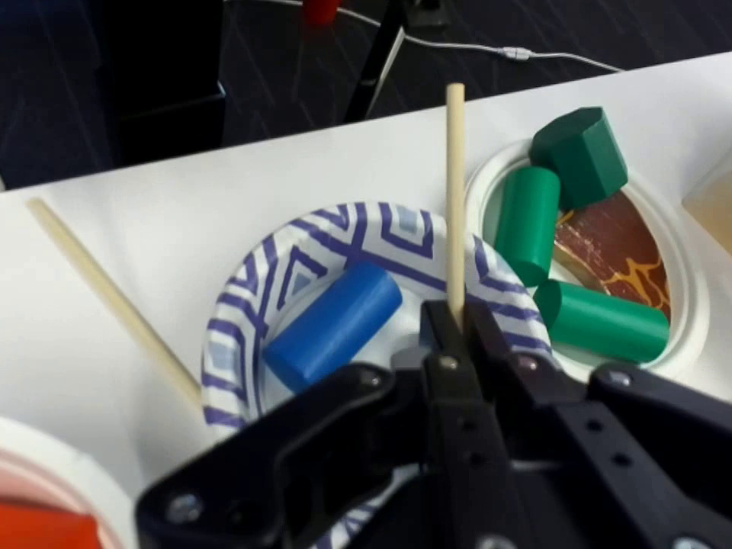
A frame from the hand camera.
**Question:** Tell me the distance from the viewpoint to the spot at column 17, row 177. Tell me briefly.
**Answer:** The camera is 997 mm from the spot at column 17, row 177.

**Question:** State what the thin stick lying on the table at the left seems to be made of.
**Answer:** Wood

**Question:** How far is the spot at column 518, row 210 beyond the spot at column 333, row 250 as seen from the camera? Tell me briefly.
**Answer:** About 38 mm.

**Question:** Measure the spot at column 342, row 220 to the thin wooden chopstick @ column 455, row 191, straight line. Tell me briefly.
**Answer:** It's about 79 mm.

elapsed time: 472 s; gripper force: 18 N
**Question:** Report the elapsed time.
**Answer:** 472 s

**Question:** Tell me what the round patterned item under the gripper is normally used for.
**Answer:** Holding or serving food

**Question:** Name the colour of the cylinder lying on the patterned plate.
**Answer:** The cylinder is blue.

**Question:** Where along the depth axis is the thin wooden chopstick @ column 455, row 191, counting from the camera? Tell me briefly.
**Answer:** Around 173 mm.

